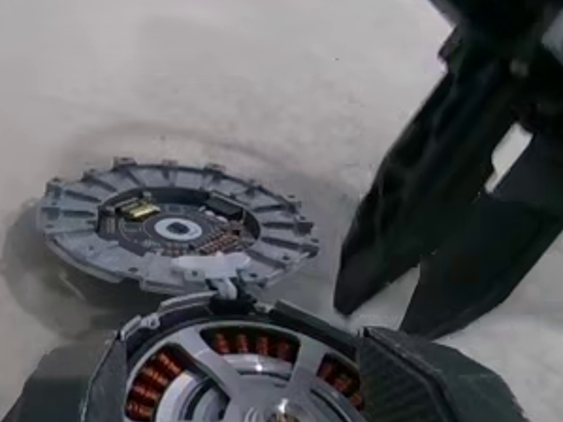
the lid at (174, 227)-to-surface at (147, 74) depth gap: 11.8 cm
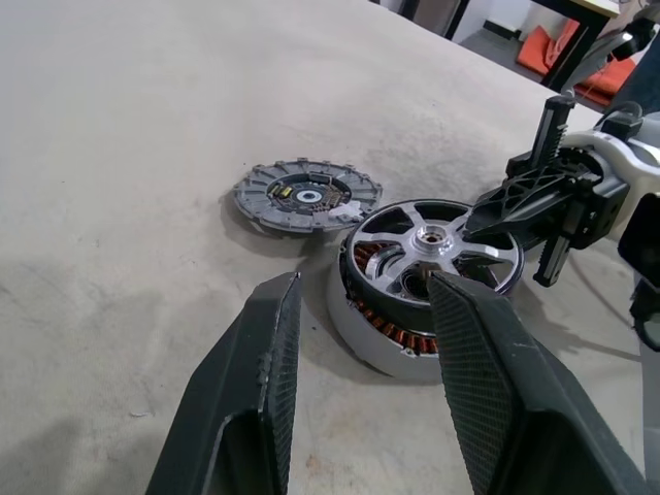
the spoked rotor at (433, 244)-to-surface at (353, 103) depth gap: 19.0 cm
